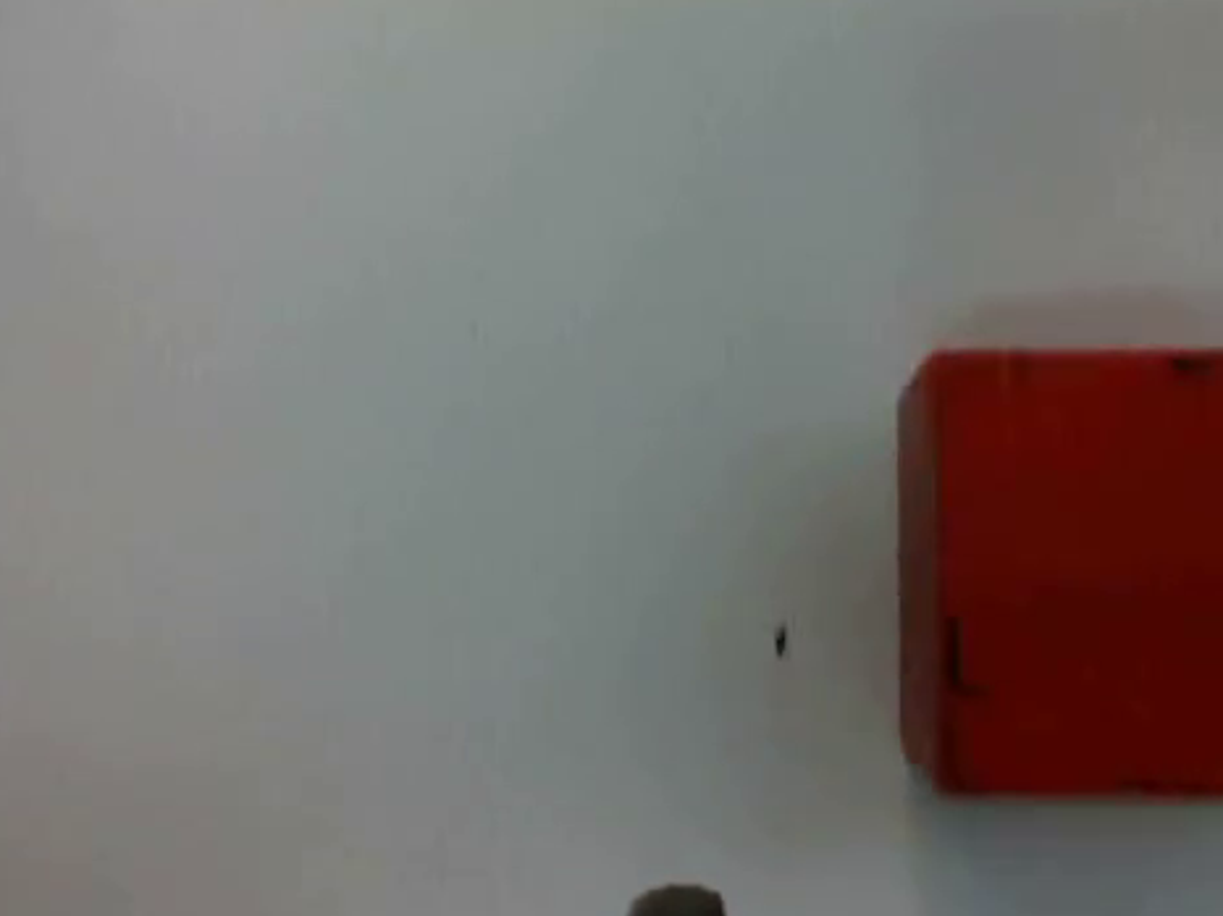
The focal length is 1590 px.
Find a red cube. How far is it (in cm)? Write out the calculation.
Pixel: (1135, 570)
Opposite edges: (1132, 350), (1132, 796)
Size in the image = 796 - 350 = 446 px
Physical size: about 5.0 cm
Distance from the camera = focal length * physical size / size in the image = 1590 * 5.0 / 446 = 17.8 cm
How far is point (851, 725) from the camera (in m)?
0.226
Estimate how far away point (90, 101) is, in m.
0.226
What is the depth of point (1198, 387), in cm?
17.8
